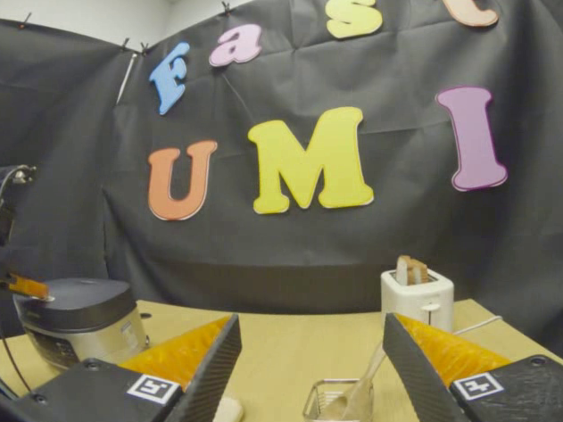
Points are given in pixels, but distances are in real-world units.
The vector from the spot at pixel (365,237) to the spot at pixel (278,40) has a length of eighty-three centimetres.
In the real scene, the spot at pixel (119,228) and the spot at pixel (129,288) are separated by seventy-five centimetres, point to point.
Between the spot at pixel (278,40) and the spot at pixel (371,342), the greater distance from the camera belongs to the spot at pixel (278,40).
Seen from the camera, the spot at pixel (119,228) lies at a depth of one hundred thirteen centimetres.
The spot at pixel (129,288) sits fifty centimetres from the camera.
